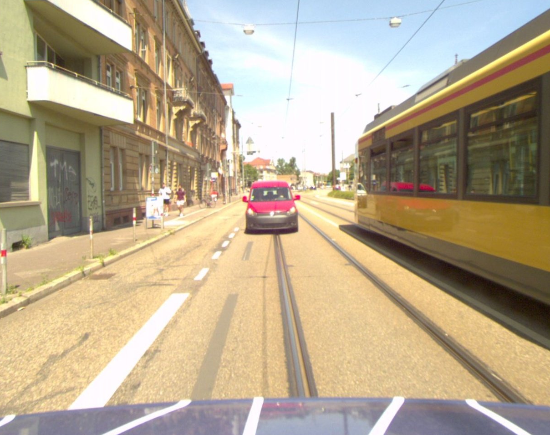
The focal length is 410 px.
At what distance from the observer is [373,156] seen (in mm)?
12175

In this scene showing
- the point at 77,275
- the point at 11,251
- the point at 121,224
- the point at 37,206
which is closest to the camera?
the point at 77,275

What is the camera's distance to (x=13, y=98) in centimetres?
1016

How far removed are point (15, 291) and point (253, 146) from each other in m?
32.6

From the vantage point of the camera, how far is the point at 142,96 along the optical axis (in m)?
21.1

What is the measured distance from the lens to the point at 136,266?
30.9 ft

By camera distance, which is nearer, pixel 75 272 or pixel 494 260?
pixel 494 260

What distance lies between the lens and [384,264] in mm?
8549

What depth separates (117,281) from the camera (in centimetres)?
809

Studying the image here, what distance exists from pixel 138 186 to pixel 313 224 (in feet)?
29.9

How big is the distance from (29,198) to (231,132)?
56597 millimetres

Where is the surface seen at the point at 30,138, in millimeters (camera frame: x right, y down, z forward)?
(-6802, -2201, 11112)

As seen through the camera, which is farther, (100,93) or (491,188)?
(100,93)

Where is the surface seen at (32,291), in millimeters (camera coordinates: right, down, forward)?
(-4059, 1214, 6839)

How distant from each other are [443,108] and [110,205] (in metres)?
13.9

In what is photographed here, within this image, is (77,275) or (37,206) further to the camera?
(37,206)

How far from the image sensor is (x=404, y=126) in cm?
816

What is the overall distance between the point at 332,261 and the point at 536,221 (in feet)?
17.2

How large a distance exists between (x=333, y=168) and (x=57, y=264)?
57.2 metres

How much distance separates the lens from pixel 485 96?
514 centimetres

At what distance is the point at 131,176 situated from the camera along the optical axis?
757 inches

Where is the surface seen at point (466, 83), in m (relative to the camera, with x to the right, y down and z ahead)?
(2.76, -1.96, 6.01)

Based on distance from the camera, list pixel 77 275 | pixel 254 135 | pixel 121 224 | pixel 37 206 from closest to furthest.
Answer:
pixel 77 275, pixel 37 206, pixel 121 224, pixel 254 135
